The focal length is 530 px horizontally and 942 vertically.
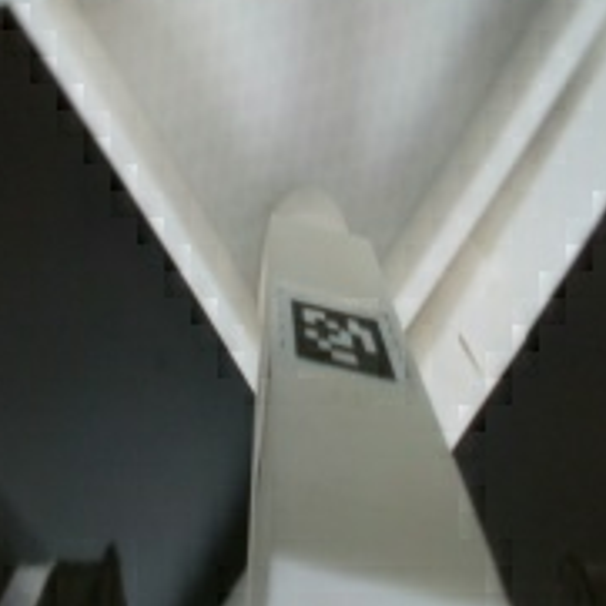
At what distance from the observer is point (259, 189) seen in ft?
0.626

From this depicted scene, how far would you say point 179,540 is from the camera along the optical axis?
0.713 feet

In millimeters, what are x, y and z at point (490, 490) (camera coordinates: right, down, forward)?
(77, 44, 218)

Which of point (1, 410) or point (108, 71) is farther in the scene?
point (1, 410)

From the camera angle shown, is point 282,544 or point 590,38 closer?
point 282,544

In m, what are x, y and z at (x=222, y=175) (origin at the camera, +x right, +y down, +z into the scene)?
(-0.029, -0.026, 0.190)

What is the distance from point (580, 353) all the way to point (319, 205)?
0.110 metres

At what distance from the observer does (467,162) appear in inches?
7.01

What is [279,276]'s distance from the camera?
0.429 feet

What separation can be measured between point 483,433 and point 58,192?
0.558 feet

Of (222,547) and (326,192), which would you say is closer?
(326,192)

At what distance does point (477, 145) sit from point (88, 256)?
14.0 cm

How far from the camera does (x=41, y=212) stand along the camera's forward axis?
192 millimetres

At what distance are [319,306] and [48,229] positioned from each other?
120mm

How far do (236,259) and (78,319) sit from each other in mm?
61

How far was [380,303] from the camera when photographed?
0.429 ft

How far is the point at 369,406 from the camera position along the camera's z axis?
0.307ft

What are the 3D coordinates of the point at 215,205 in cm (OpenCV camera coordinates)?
(-3.1, -2.0, 19.1)

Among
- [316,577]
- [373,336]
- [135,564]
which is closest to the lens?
[316,577]

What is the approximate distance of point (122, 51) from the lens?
7.12 inches

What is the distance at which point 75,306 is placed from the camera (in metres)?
0.198

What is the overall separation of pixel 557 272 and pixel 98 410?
0.168m

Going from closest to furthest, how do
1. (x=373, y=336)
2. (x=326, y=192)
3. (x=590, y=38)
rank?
(x=373, y=336)
(x=590, y=38)
(x=326, y=192)
